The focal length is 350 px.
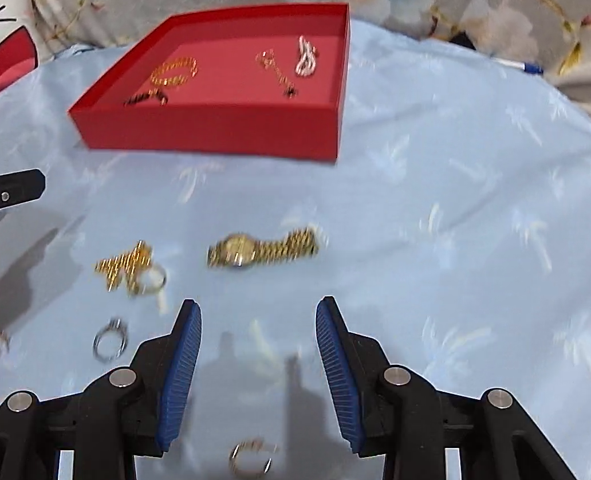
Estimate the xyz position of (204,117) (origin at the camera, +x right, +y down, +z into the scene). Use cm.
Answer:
(-6.7, -9.2, 24.7)

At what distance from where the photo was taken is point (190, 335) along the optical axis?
0.104m

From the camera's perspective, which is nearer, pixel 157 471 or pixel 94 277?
pixel 157 471

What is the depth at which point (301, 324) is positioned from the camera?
0.590 feet

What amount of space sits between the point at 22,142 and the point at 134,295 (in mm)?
301

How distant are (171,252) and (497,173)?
266 mm

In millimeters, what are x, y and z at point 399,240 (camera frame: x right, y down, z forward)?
(66, 1, 218)

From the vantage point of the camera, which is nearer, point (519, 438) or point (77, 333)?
point (519, 438)

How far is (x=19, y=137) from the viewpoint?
12.81 inches

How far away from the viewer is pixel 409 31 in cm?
43.2

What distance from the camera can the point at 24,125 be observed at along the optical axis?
346 mm

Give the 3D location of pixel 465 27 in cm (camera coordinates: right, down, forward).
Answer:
(25.3, -29.6, 39.7)

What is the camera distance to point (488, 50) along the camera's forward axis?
1.328 ft

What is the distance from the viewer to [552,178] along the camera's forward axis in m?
0.258

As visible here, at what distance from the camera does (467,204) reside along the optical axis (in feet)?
0.788

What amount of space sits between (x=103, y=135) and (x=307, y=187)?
19.1cm

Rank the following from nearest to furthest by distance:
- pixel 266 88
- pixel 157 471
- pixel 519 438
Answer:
pixel 519 438 → pixel 157 471 → pixel 266 88

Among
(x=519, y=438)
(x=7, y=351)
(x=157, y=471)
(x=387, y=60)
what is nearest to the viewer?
(x=519, y=438)

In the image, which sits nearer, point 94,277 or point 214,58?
point 94,277

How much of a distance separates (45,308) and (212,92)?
10.42 inches

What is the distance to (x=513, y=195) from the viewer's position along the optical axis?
0.245 m

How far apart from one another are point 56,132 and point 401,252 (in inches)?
14.88

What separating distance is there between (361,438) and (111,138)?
30.8 centimetres
